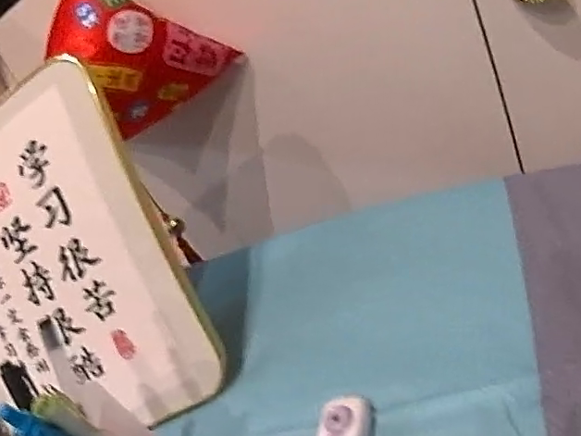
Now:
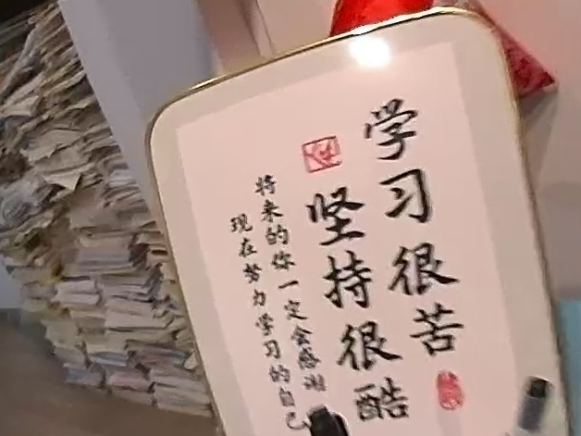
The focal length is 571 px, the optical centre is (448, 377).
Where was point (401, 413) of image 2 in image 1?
[99, 371]
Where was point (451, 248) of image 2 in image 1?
[90, 237]
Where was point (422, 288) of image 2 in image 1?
[81, 272]
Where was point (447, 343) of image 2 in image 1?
[109, 308]
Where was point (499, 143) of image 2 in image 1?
[99, 147]
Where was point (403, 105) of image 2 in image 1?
[37, 143]
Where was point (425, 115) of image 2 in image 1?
[51, 146]
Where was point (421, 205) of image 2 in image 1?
[64, 212]
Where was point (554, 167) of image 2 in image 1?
[267, 126]
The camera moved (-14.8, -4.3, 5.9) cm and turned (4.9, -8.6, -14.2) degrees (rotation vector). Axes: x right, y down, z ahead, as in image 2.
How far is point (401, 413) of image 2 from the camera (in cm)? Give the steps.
In image 1: (99, 371)
Lens distortion: too large to triangulate
Estimated depth ≈ 29.5 cm
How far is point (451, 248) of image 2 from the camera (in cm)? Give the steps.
In image 1: (90, 237)
Lens distortion: too large to triangulate
Estimated depth ≈ 26.4 cm
